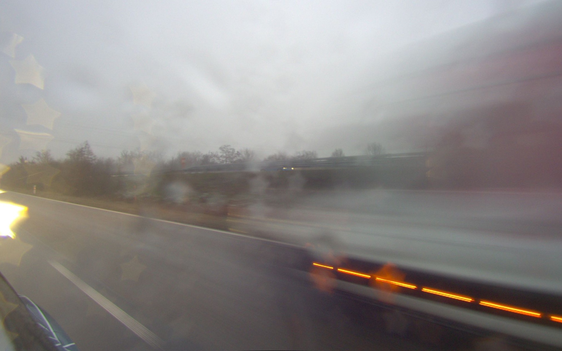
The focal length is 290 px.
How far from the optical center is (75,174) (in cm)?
3738

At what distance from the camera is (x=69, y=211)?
575 inches

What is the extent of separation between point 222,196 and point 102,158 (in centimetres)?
2659

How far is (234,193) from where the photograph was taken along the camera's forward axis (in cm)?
2443

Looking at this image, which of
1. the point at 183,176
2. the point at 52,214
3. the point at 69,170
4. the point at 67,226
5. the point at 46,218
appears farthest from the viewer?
the point at 69,170

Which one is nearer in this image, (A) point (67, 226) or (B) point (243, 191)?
(A) point (67, 226)

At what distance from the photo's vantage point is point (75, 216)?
12.3 metres

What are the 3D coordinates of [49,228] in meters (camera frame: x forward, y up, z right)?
(9.33, -1.67, -7.24)

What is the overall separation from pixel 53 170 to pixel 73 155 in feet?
21.6

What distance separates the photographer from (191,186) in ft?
97.5

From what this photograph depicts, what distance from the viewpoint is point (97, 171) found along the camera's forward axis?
4103 centimetres

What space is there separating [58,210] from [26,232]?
7894 mm

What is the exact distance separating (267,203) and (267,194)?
4.03 ft

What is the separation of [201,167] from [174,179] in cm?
389

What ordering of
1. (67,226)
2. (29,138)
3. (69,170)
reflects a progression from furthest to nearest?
(69,170), (67,226), (29,138)

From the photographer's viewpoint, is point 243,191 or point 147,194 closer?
point 243,191

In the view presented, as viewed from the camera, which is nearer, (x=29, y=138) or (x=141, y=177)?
(x=29, y=138)

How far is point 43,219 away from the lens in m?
11.6

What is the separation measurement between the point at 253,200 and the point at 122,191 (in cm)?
2741

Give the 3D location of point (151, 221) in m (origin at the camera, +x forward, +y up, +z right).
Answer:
(10.68, -1.69, -4.58)

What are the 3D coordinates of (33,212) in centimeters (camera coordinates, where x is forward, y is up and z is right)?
(1435, -181, -1194)

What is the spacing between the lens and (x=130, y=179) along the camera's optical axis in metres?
46.5

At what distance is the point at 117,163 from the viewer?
42764 millimetres
